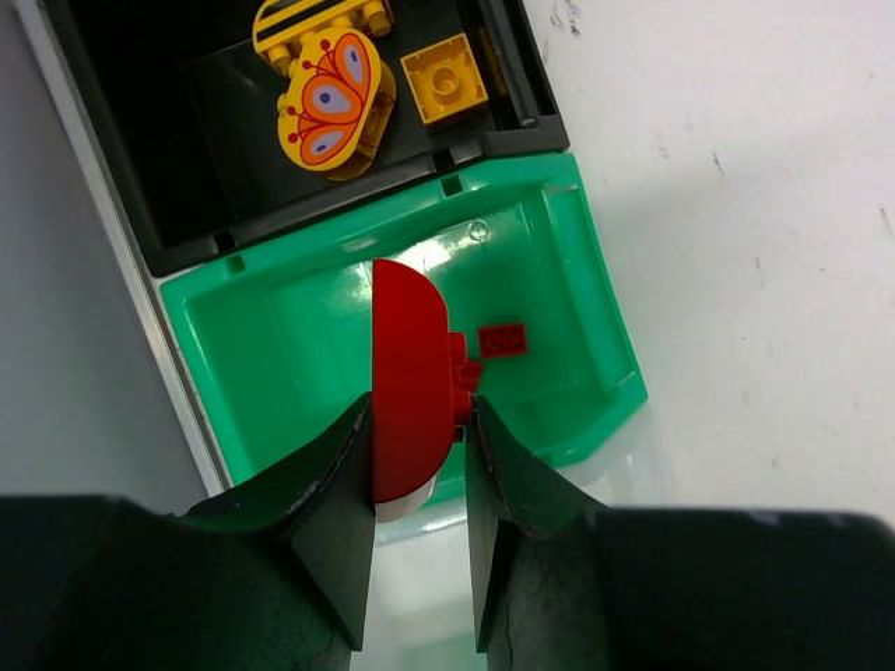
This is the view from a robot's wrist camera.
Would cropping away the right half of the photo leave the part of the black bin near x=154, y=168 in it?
Yes.
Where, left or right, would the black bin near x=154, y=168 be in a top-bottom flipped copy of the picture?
Left.
